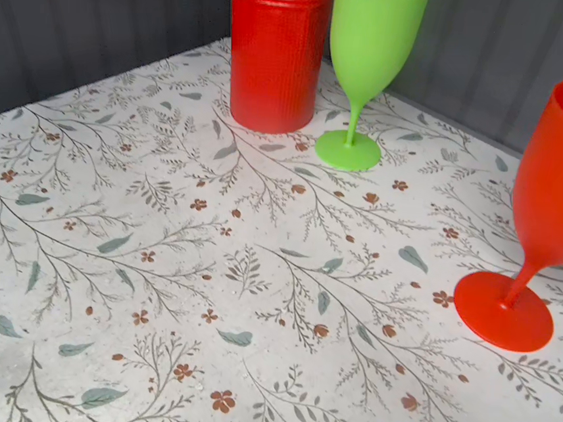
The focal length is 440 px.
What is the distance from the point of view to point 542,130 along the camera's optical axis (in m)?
0.28

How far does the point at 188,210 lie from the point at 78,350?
0.17 m

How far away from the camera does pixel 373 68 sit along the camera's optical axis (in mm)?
433

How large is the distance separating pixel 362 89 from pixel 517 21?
219 millimetres

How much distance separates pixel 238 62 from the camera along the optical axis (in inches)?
20.05

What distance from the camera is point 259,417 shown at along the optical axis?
0.29m

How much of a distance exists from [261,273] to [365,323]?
3.70 inches

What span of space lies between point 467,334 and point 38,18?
0.59 meters

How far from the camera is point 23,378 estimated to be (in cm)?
28.8

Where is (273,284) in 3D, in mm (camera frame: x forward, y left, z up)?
(372, 9, -60)

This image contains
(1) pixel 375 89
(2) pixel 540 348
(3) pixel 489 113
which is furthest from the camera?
(3) pixel 489 113

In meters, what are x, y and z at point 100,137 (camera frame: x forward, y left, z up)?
(0.506, 0.213, 0.079)

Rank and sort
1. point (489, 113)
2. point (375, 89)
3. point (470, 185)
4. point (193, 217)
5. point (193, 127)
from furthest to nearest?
point (489, 113) > point (193, 127) > point (470, 185) > point (375, 89) > point (193, 217)

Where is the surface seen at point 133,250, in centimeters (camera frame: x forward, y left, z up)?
(38.6, 13.5, -3.4)

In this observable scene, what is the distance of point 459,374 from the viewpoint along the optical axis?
330 mm

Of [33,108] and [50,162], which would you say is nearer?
[50,162]

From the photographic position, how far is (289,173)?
489mm

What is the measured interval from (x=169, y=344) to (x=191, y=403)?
0.05m

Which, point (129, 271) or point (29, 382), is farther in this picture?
point (129, 271)

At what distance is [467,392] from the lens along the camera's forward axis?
1.049 feet

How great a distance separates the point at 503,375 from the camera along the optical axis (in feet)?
1.09

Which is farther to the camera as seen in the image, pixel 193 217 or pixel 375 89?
pixel 375 89

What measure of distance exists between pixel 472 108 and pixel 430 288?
316 millimetres
